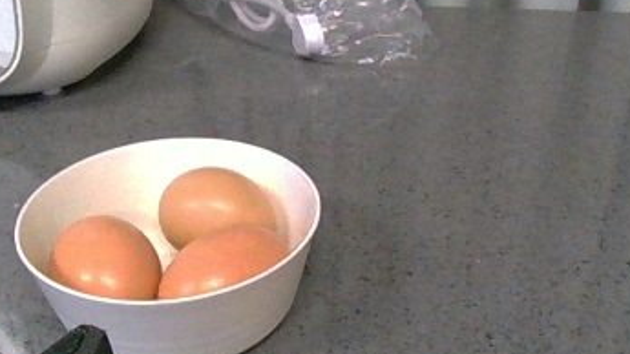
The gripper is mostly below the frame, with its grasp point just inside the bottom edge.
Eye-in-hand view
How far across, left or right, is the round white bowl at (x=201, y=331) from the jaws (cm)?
Left: 5.6 cm
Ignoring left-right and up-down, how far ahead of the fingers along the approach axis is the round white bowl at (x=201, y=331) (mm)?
Approximately 121 mm
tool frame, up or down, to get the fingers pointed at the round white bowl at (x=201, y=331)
Down
